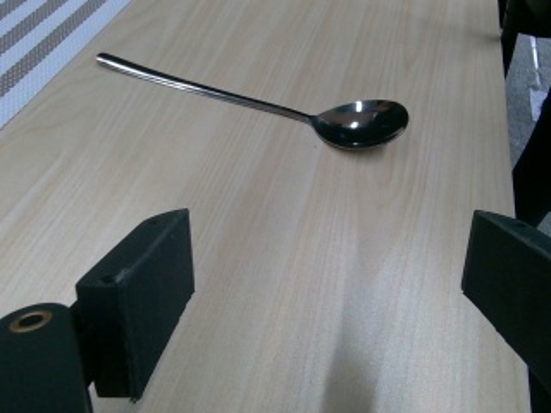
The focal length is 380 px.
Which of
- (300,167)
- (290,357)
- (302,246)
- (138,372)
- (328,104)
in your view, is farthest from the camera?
(328,104)

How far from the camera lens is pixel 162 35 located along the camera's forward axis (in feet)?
0.815

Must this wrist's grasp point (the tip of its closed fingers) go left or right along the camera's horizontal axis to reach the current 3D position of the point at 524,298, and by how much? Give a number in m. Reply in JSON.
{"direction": "right", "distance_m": 0.036}

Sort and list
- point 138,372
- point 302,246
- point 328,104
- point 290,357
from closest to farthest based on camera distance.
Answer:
point 138,372
point 290,357
point 302,246
point 328,104

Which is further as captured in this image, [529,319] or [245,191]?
[245,191]

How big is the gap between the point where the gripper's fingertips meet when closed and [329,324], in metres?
0.055

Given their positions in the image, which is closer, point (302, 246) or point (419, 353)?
point (419, 353)

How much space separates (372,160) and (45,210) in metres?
0.160

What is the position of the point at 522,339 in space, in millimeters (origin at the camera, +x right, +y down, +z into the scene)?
(52, 28, 75)

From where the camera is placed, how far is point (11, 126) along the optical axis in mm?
198

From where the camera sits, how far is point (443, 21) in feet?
0.908

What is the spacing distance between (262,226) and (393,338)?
0.074 metres

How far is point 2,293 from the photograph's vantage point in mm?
152

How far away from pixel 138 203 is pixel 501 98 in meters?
0.227

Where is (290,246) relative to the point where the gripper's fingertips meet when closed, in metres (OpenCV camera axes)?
(-0.009, 0.011, 0.056)

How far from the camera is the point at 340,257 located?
0.167 metres

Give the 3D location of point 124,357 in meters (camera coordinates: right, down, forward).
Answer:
(-0.028, 0.028, 0.070)

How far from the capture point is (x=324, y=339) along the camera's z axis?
14.7 centimetres

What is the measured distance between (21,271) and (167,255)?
0.349 feet

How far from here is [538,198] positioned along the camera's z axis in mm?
371

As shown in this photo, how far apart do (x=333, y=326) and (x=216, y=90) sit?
5.83 inches

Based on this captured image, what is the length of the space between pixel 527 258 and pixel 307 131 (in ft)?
0.486

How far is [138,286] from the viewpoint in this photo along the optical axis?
73 millimetres

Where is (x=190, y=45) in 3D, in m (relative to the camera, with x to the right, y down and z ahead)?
(-0.055, -0.104, 0.244)

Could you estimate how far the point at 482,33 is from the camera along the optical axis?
0.889 ft

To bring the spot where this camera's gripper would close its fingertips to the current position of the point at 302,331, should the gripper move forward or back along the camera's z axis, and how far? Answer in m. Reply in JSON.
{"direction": "forward", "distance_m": 0.035}

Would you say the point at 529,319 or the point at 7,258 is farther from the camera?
the point at 7,258
